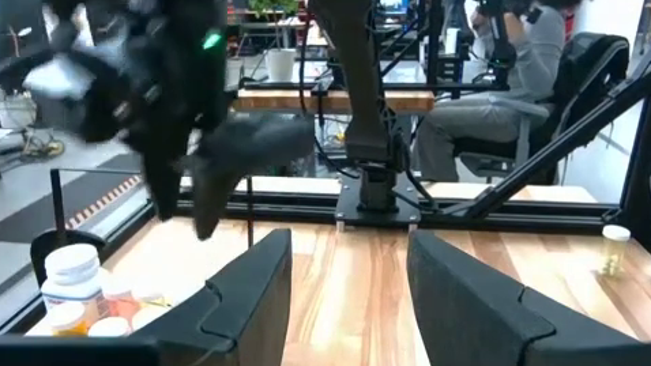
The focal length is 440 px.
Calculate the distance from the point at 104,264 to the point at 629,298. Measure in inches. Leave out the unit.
25.9
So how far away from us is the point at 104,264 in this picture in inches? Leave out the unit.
23.5
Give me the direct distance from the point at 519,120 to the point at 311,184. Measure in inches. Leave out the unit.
41.0
